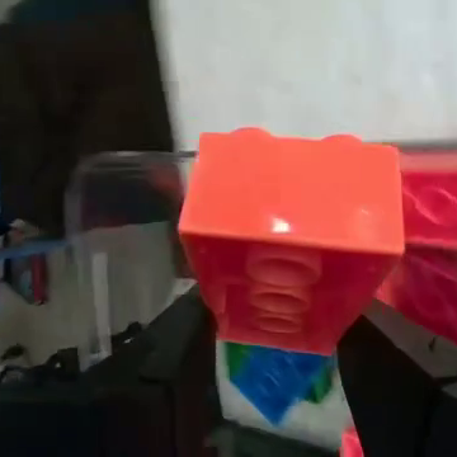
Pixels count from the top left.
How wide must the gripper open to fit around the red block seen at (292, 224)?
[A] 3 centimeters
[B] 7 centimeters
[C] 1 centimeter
[A] 3 centimeters
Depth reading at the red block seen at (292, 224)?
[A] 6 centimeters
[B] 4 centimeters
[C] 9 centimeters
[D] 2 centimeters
[A] 6 centimeters
